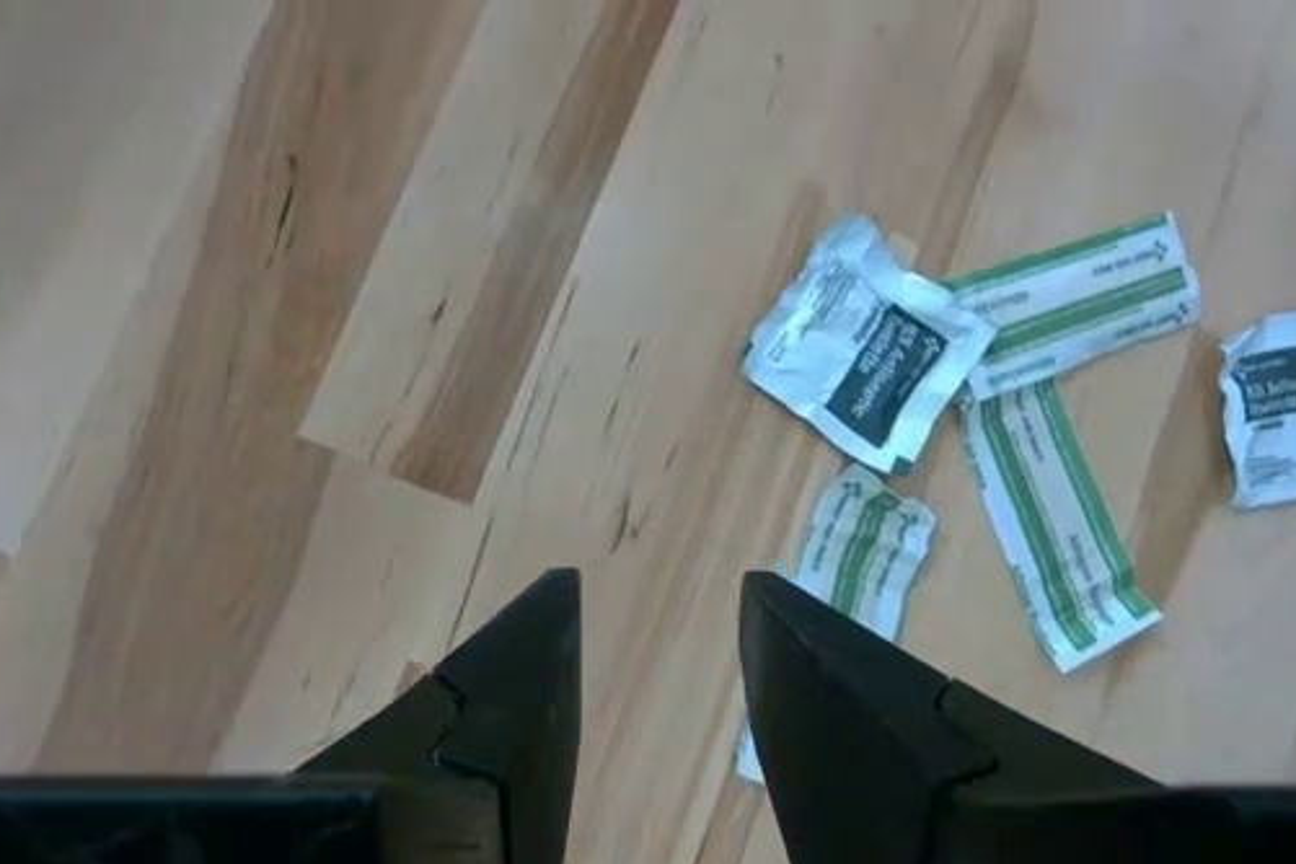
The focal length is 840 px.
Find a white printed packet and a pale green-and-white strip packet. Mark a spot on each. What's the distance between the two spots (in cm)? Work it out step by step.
White printed packet: pixel (870, 345), depth ≈ 22.3 cm
Pale green-and-white strip packet: pixel (1087, 606), depth ≈ 23.9 cm
Gap across the image ≈ 10.0 cm
Depth gap = 23.9 − 22.3 = 1.6 cm
Total distance = √(gap across the image² + depth gap²) = √(10.0² + 1.6²) = 10.1 cm
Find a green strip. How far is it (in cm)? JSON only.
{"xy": [1036, 262], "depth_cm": 23.9}
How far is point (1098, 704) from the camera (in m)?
0.244
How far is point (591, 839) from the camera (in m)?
0.211
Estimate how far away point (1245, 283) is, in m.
0.256
